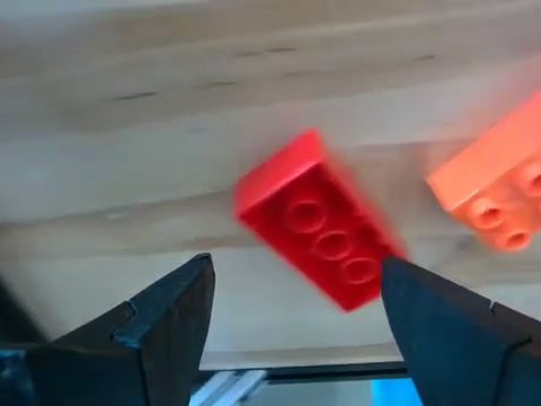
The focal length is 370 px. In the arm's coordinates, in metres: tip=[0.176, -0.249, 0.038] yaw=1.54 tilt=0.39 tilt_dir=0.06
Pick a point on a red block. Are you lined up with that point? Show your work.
Red block: pixel (319, 220)
Where the gripper would land: (295, 240)
Offset right in the image ≈ 0.007 m
Offset up in the image ≈ 0.008 m
Image right, in the arm's axes = (cos(yaw), sin(yaw)) = (cos(1.54), sin(1.54)) = (0.031, 1.000)
Image up, in the arm's axes = (-sin(yaw), cos(yaw)) = (-1.000, 0.031)
Move = offset right × image right + offset up × image up = 0.007 × (0.031, 1.000) + 0.008 × (-1.000, 0.031) = (-0.008, 0.007) m
New position = tip + move = (0.176, -0.249) + (-0.008, 0.007) = (0.168, -0.242) m
Distance to move = √((-0.008)² + 0.007²) = 0.011 m
Lined up (within 0.02 m)? 0.011 < 0.02, so yes
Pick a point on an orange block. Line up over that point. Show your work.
Orange block: pixel (533, 169)
Where the gripper would land: (295, 240)
Offset right in the image ≈ 0.066 m
Offset up in the image ≈ 0.026 m
Image right, in the arm's axes = (cos(yaw), sin(yaw)) = (cos(1.54), sin(1.54)) = (0.031, 1.000)
Image up, in the arm's axes = (-sin(yaw), cos(yaw)) = (-1.000, 0.031)
Move = offset right × image right + offset up × image up = 0.066 × (0.031, 1.000) + 0.026 × (-1.000, 0.031) = (-0.024, 0.067) m
New position = tip + move = (0.176, -0.249) + (-0.024, 0.067) = (0.152, -0.182) m
Distance to move = √((-0.024)² + 0.067²) = 0.071 m
Already lined up (within 0.02 m)? 0.071 ≥ 0.02, so no
